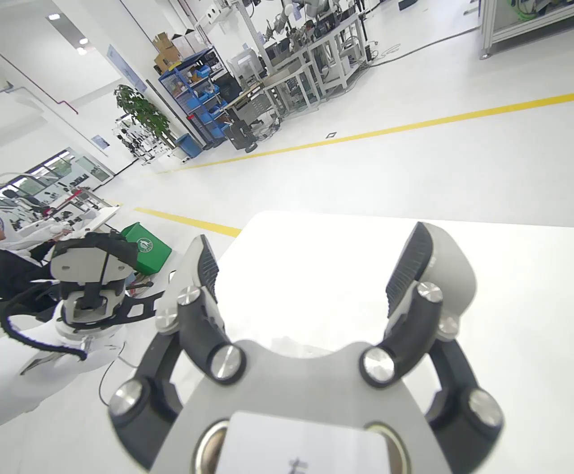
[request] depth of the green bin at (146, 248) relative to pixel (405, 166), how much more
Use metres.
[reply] 0.49 meters.
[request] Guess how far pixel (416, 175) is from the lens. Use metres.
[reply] 1.46 meters.
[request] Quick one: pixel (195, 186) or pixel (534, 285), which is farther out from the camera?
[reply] Pixel (195, 186).
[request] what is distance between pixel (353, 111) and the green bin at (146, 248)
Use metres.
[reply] 2.98 meters.
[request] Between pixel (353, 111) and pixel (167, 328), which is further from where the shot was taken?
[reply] Pixel (353, 111).
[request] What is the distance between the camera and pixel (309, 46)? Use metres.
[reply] 3.08 meters.
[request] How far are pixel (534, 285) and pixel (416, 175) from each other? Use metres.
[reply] 1.36 meters.
